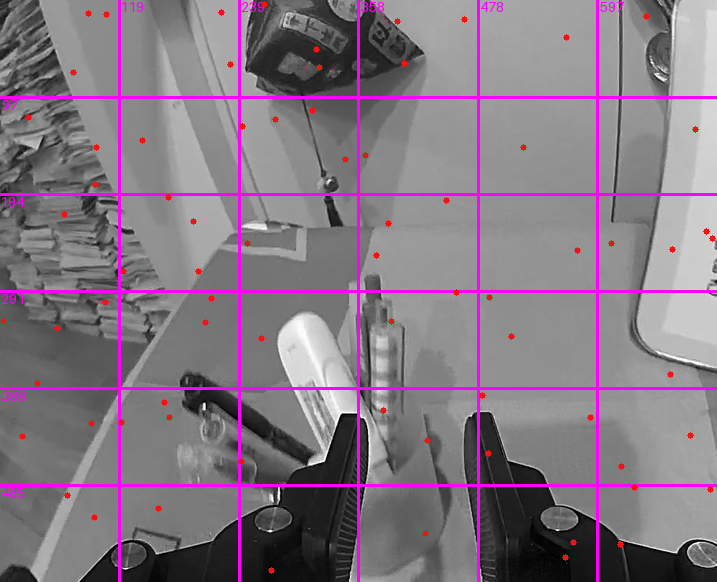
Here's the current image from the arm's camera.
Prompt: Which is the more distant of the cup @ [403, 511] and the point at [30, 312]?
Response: The point at [30, 312].

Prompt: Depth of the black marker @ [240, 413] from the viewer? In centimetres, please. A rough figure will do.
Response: 18 centimetres.

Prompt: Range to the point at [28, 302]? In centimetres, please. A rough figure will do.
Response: 141 centimetres.

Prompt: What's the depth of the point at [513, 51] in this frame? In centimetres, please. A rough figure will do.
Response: 48 centimetres.

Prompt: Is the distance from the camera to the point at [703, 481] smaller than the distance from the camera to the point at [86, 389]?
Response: Yes.

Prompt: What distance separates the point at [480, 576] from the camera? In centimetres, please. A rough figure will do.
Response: 21 centimetres.

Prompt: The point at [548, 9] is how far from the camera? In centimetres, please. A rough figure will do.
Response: 44 centimetres.

